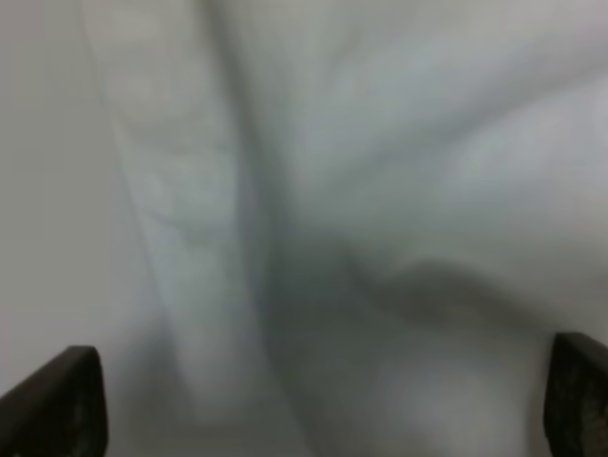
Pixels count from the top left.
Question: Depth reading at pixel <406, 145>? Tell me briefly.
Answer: Maybe 5.7 inches.

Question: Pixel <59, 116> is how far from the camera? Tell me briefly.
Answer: The depth is 6.4 inches.

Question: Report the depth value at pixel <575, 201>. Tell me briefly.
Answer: Roughly 5.8 inches from the viewpoint.

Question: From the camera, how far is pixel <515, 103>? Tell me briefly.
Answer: 5.5 inches.

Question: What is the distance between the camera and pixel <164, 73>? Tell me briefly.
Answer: It's 6.0 inches away.

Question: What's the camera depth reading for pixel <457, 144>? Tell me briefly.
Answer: Depth: 5.6 inches.

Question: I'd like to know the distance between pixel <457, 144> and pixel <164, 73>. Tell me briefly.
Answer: It comes to 2.8 inches.

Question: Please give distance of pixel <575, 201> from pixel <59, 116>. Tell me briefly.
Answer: roughly 5.1 inches

